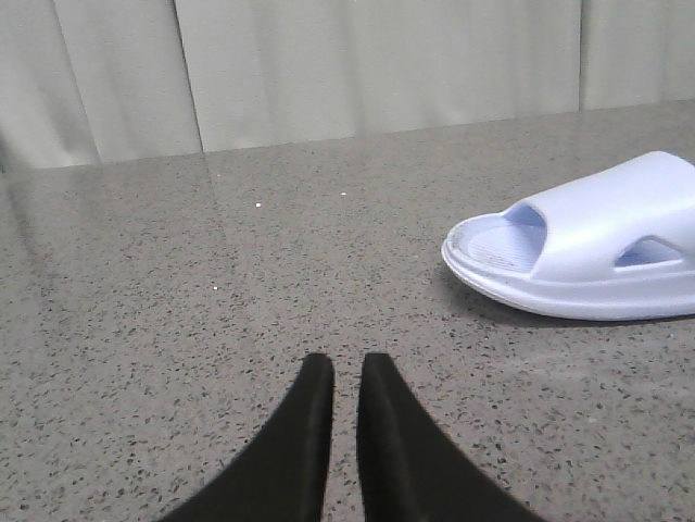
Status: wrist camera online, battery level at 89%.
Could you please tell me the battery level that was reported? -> 89%
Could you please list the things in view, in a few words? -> Slipper, speckled surface, pale backdrop, gripper tips
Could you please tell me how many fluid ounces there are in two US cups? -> There are 16 US fluid ounces in two US cups.
How much distance separates the camera from the slipper at pixel [585, 256]? -> Approximately 9.6 inches
Give the depth of the point at [77, 48] relative to the camera. -> Approximately 21.7 inches
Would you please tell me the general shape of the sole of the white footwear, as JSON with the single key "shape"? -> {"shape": "elongated with a rounded end"}
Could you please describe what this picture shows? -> A white open-toed slipper rests on a speckled grey-brown surface in front of a pale panelled backdrop, with the dark tips of a gripper visible at the bottom edge.
